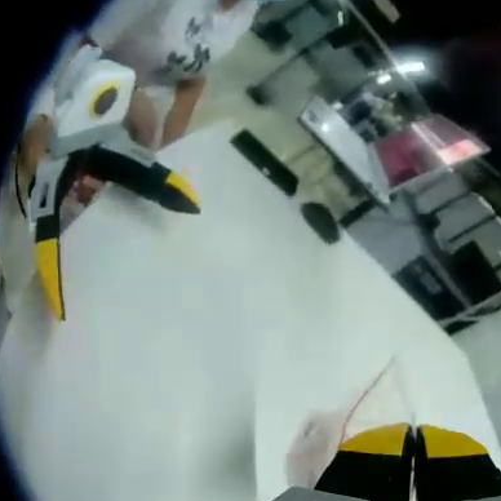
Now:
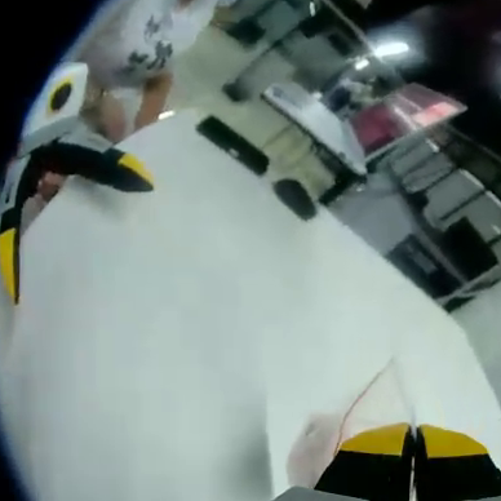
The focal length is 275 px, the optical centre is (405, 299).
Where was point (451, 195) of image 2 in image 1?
[462, 218]
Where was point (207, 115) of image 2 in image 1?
[241, 128]
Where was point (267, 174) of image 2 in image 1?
[296, 195]
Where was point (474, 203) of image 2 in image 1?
[483, 227]
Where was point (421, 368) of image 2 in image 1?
[425, 391]
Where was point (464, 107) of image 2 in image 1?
[487, 149]
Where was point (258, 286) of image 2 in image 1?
[289, 307]
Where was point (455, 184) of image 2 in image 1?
[466, 206]
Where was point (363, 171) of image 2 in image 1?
[387, 201]
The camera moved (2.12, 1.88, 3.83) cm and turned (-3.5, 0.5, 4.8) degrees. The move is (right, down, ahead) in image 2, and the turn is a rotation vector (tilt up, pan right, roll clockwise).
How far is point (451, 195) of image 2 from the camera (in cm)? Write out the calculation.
In image 1: (462, 218)
Lens distortion: too large to triangulate
Depth ≈ 414.0 cm
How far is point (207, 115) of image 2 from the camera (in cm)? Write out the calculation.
In image 1: (241, 128)
Lens distortion: too large to triangulate
Depth ≈ 31.7 cm
